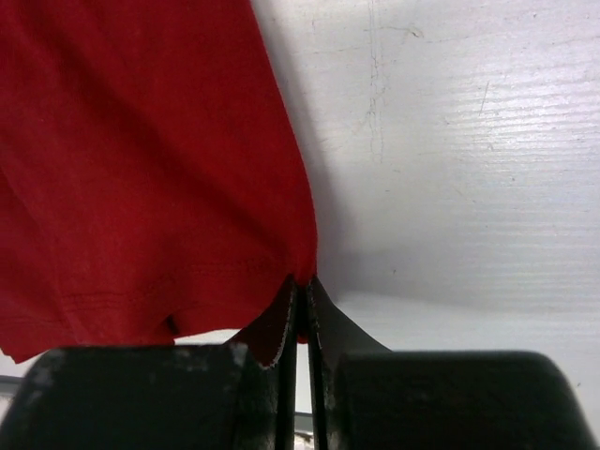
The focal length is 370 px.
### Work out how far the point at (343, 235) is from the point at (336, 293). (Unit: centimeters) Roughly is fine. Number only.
3

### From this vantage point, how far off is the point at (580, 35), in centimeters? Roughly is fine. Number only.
9

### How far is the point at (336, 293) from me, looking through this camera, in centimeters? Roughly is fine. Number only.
15

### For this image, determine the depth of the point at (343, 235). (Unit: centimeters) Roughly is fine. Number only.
14

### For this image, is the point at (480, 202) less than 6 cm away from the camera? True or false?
false

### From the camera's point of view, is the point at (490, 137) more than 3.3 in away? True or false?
true

